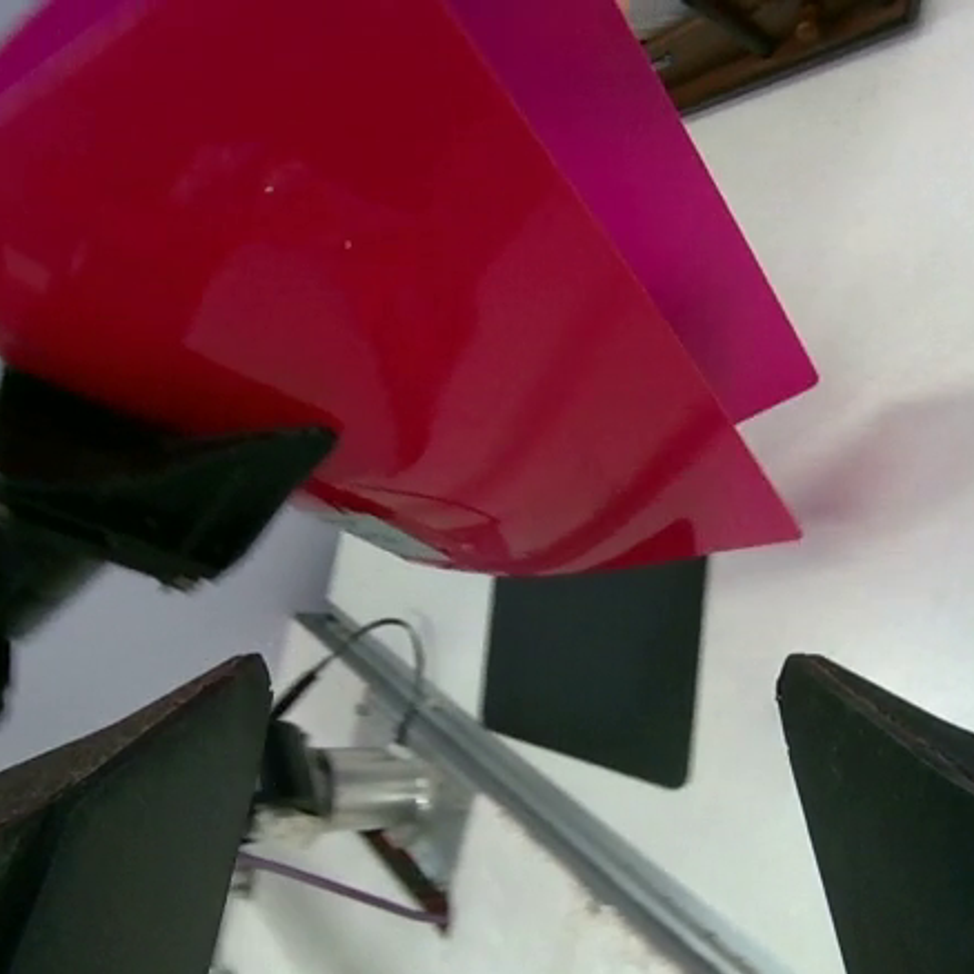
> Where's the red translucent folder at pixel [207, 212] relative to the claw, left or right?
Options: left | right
left
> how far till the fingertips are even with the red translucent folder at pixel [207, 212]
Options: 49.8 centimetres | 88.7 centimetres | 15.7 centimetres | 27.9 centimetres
15.7 centimetres
